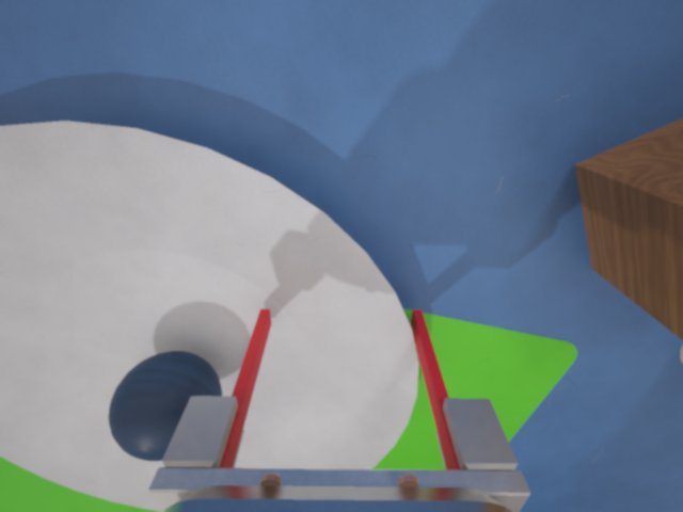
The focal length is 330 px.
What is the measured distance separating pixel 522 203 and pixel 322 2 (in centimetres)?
10.2

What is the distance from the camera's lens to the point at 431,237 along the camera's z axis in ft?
0.457

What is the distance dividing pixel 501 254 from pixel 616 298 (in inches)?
2.51

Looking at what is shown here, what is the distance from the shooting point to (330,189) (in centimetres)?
13.0

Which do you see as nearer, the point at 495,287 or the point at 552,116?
the point at 552,116

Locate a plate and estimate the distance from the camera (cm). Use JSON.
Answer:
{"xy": [188, 278], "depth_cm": 14.5}

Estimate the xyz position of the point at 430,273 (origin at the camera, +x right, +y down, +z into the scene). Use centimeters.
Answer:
(4.0, 0.8, 14.8)

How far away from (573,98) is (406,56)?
60mm

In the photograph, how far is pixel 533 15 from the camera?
102 mm

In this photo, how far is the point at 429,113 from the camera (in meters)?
0.116

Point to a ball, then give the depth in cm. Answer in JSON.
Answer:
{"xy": [158, 401], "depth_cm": 13.1}

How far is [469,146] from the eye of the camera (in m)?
0.121

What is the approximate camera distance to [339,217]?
135 millimetres

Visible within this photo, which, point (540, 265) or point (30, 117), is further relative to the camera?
point (540, 265)

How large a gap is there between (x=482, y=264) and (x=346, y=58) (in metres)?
0.100

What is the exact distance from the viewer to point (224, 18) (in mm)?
103

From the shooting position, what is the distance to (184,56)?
0.108 metres

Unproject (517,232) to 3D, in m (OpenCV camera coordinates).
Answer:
(0.074, -0.010, 0.138)
